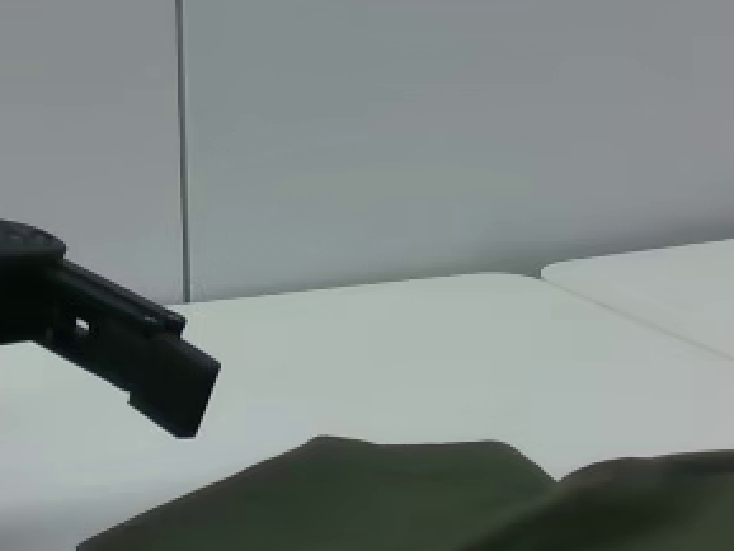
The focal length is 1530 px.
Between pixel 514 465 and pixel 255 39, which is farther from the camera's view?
pixel 255 39

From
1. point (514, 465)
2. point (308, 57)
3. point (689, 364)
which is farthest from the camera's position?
point (308, 57)

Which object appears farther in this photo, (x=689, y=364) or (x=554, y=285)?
(x=554, y=285)

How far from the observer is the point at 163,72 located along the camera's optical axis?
0.818 metres

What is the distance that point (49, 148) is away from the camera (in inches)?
31.48

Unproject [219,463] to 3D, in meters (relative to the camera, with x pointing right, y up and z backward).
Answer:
(-0.059, -0.076, -0.618)

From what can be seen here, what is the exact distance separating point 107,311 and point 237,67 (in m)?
0.406

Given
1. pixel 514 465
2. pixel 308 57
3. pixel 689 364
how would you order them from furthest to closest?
pixel 308 57 > pixel 689 364 > pixel 514 465

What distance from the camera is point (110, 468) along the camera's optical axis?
0.614 metres

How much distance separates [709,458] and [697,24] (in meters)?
0.440

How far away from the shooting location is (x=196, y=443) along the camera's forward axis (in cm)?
63.9

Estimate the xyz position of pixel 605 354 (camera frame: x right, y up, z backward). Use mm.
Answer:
(115, -38, -764)

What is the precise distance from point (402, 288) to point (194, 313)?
0.407 ft

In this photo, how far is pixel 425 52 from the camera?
0.881 metres

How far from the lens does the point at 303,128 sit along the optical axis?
2.823ft

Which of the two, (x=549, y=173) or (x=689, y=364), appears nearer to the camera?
(x=689, y=364)

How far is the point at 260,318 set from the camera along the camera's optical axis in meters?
0.820

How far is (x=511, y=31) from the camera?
902 millimetres

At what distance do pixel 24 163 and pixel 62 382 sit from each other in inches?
5.55

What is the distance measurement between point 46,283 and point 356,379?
0.970 ft

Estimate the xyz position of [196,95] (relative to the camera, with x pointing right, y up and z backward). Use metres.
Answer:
(-0.092, 0.098, -0.828)

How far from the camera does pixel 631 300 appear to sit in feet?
2.805

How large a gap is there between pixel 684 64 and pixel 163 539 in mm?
543
